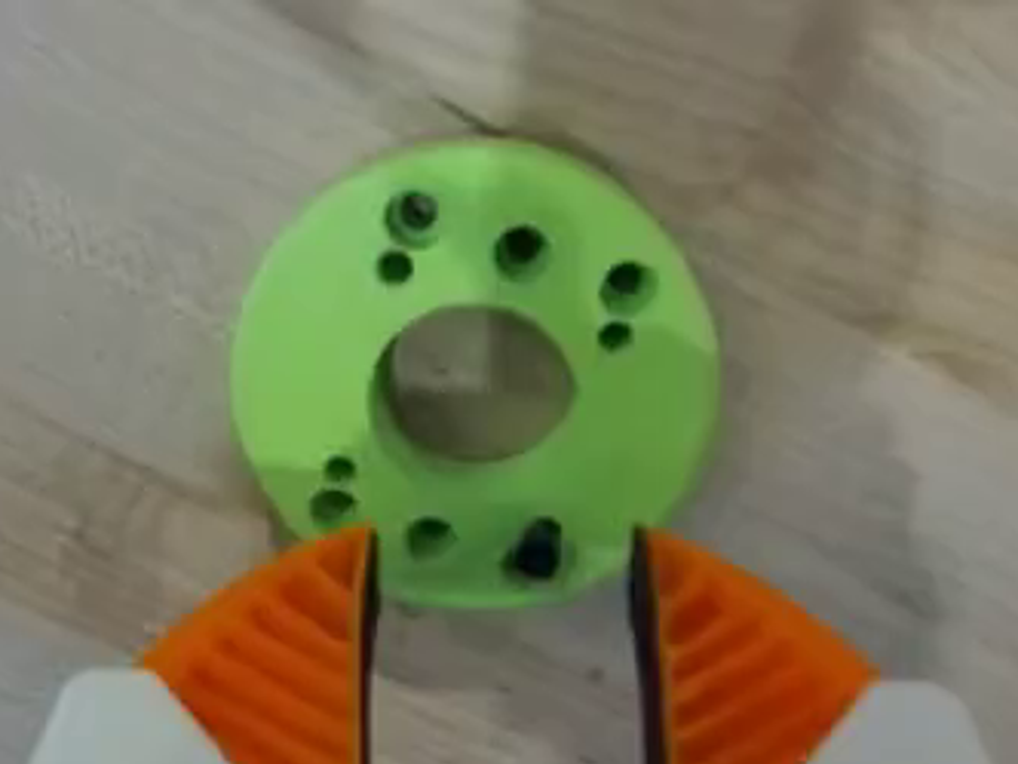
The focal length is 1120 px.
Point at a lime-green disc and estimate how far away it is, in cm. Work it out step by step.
Location: (470, 225)
Endpoints: (234, 374), (715, 374)
Size in the image = 715 - 234 = 481 px
Physical size ~ 8.6 cm
Depth = focal length * physical size / size in the image = 1120 * 8.6 / 481 = 20.0 cm
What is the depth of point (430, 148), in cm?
18.7
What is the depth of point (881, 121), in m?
0.200
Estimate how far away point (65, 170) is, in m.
0.204
